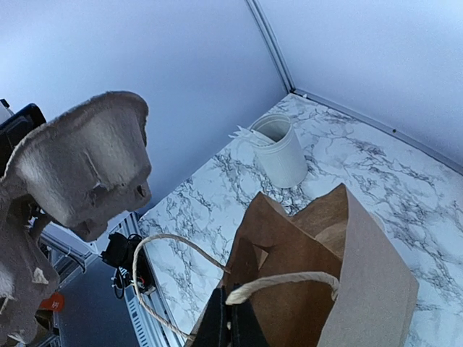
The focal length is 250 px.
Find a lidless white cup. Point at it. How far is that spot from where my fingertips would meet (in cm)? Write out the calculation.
Where the fingertips would meet: at (228, 297), depth ≈ 9.4 cm
Lidless white cup: at (282, 159), depth ≈ 53.4 cm
Forward = object depth - fingertip depth = 53.4 - 9.4 = 44.0 cm
Right of the fingertips ≈ 12.3 cm
Down from the fingertips ≈ -7.8 cm
Straight-line distance = sqrt(forward^2 + right^2 + down^2) = sqrt(44.0^2 + 12.3^2 + (-7.8)^2) = 46.3 cm
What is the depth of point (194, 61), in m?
0.69
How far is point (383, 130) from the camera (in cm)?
57.1
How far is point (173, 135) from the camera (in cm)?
76.8
